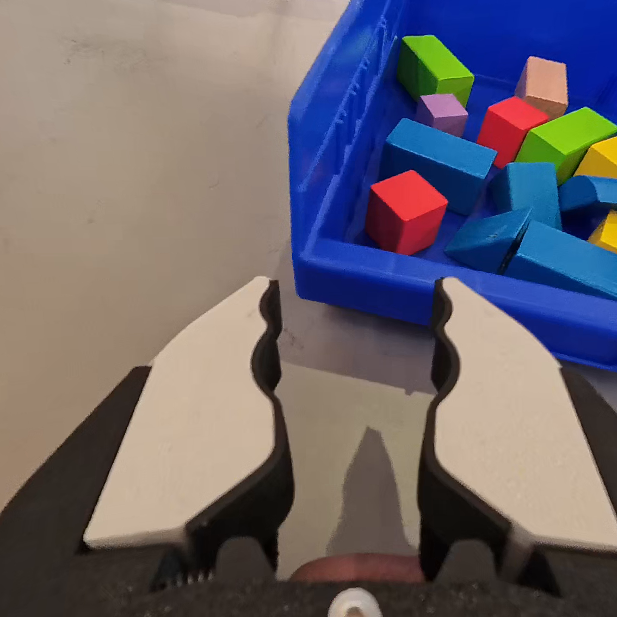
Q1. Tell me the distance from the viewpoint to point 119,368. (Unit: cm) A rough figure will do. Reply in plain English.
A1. In this image, the depth of point 119,368 is roughly 20 centimetres.

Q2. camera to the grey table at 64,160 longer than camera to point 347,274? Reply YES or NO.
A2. YES

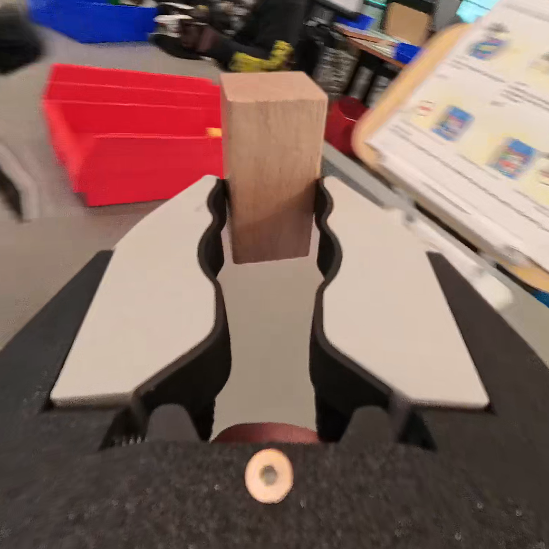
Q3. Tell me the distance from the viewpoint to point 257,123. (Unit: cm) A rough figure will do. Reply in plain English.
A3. In this image, the depth of point 257,123 is roughly 11 centimetres.

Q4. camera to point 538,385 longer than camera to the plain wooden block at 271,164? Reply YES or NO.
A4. NO

